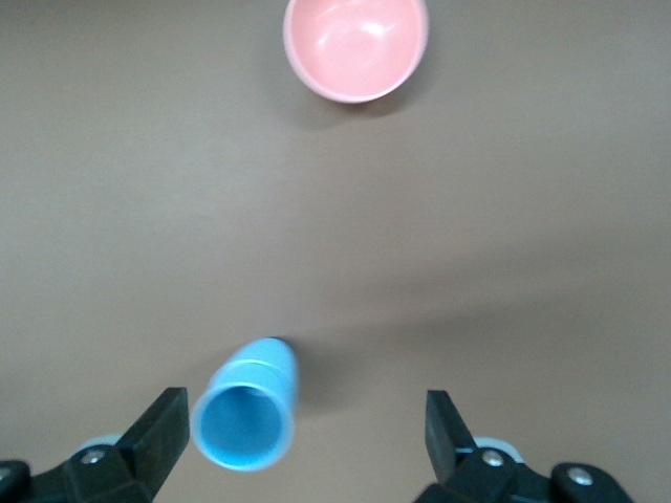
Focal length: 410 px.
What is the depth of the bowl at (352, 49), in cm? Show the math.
Actual span ≈ 13.5 cm
Opposite edges: (285, 51), (424, 51)
Span in pixels = 424 − 285 = 139 px
Depth = focal length × actual span ÷ span in pixels = 410 × 13.5 ÷ 139 = 39.8 cm
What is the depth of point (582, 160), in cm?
45.8
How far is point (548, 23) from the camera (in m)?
0.440
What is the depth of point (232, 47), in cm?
44.4
